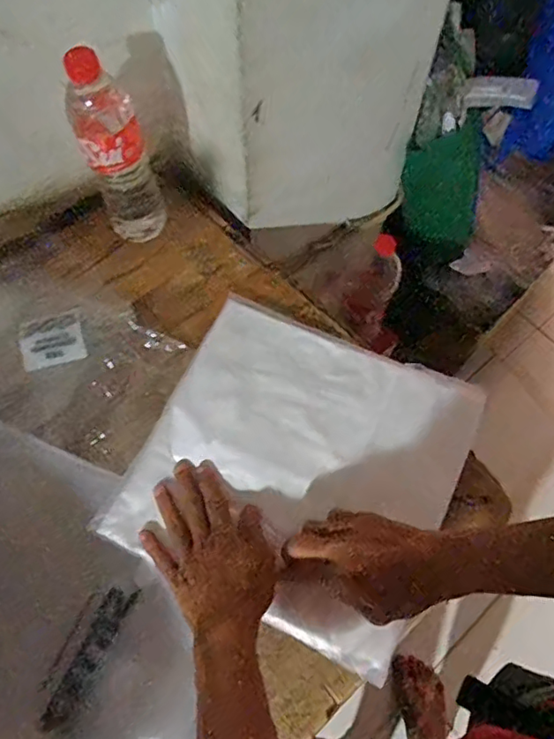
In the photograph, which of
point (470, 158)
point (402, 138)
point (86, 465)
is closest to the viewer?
point (86, 465)

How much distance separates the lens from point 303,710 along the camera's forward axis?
1.559 feet

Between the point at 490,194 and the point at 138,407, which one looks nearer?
the point at 138,407

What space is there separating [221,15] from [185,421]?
0.38 m

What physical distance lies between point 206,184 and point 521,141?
65.4cm

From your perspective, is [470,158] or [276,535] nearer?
[276,535]

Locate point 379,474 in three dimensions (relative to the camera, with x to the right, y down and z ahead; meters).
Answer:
(0.099, 0.101, 0.543)

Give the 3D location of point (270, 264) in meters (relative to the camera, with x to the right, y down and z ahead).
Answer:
(-0.008, -0.128, 0.685)

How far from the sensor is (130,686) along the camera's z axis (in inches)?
18.61

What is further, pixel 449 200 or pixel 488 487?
pixel 449 200

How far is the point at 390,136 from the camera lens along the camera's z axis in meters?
0.86

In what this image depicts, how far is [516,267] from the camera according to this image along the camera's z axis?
128.8cm

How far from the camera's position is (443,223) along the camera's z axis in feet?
4.14

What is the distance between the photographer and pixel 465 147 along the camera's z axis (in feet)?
3.63

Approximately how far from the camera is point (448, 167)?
1150 mm

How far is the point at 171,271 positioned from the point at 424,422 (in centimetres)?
34.4

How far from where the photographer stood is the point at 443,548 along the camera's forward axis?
436mm

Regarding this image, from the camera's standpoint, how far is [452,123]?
0.82 meters

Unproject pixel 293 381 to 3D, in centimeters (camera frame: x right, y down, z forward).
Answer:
(1.7, 1.2, 58.4)

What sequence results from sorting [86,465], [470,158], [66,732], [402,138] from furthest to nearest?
[470,158], [402,138], [86,465], [66,732]

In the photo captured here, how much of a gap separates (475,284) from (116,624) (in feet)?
3.75

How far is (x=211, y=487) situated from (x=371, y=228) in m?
0.55

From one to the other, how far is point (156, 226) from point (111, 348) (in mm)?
188
